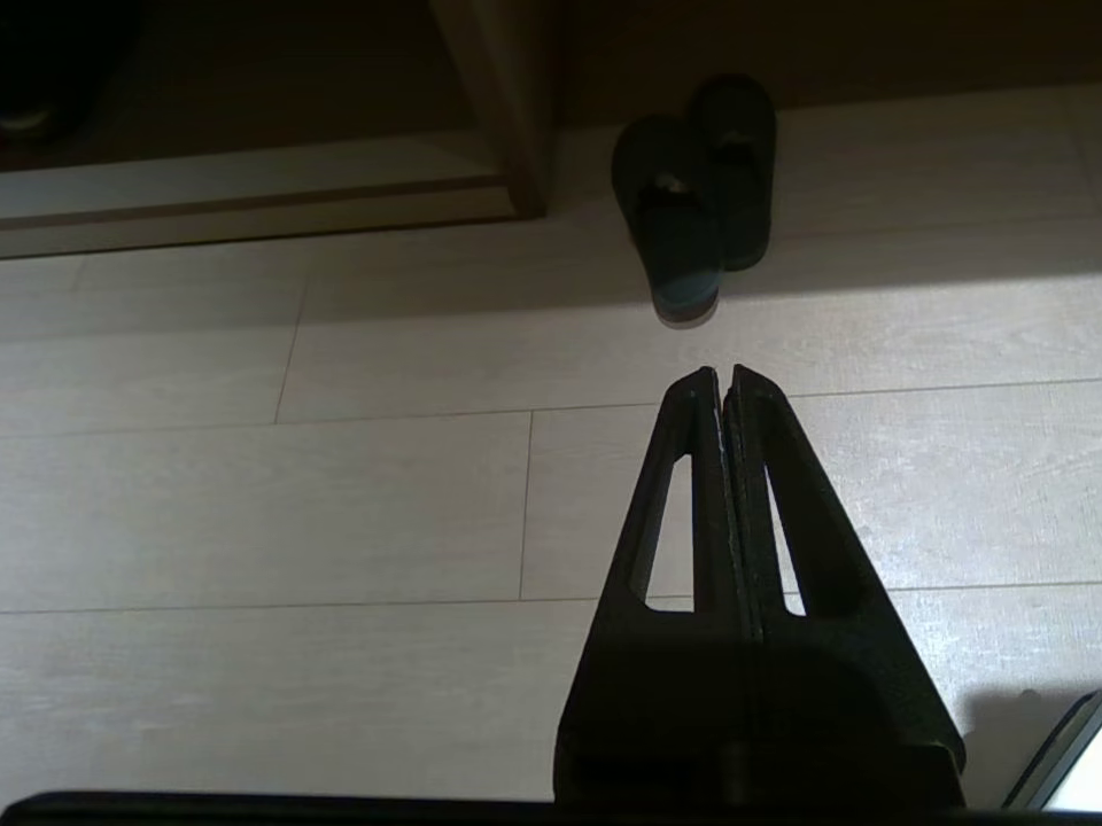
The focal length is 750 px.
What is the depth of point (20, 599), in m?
0.76
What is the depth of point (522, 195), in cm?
84.9
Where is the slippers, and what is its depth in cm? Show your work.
Position in the image: (695, 195)
Edge pixels: (628, 227), (774, 176)
Span in the image = sqrt((774 - 628)**2 + (227 - 176)**2) = 155 px
True span ~ 18.1 cm
Depth = focal length * true span / span in the image = 750 * 18.1 / 155 = 87.6 cm
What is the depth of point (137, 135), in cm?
91.0
